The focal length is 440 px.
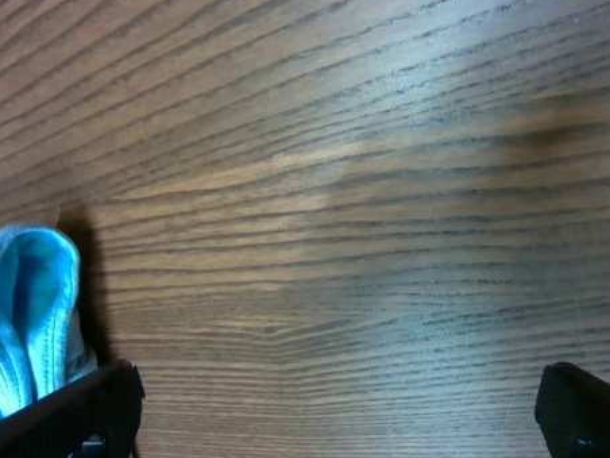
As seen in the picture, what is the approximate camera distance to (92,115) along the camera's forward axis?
0.20m

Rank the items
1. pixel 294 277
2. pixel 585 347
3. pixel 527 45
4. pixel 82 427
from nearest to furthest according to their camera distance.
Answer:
pixel 82 427 < pixel 527 45 < pixel 585 347 < pixel 294 277

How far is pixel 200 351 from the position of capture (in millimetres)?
220

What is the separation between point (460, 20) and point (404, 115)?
3.4cm

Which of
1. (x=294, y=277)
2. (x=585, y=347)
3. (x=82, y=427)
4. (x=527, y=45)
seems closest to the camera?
(x=82, y=427)

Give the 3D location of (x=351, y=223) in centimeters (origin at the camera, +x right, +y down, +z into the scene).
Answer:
(1.8, -0.2, 17.0)

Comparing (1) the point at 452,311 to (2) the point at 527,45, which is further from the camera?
(1) the point at 452,311

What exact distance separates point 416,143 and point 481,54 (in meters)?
0.04

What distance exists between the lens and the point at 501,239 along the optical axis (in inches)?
5.93

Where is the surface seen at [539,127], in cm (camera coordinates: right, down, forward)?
(7.6, -3.3, 13.5)

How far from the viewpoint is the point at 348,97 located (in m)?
0.15

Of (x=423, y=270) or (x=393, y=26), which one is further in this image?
(x=423, y=270)

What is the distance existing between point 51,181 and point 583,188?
228 mm

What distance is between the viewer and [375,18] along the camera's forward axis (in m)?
0.14

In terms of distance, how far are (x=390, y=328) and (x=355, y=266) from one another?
0.03 m

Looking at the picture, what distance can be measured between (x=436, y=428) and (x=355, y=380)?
0.04m

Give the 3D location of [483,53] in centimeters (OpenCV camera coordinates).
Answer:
(5.7, -5.6, 13.4)

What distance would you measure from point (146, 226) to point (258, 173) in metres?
0.07

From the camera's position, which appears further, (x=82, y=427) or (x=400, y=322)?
(x=400, y=322)

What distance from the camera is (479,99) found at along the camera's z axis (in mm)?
139

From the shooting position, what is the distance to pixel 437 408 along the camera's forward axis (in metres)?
0.18

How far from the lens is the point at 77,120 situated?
0.661 ft

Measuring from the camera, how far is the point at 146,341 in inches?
9.12
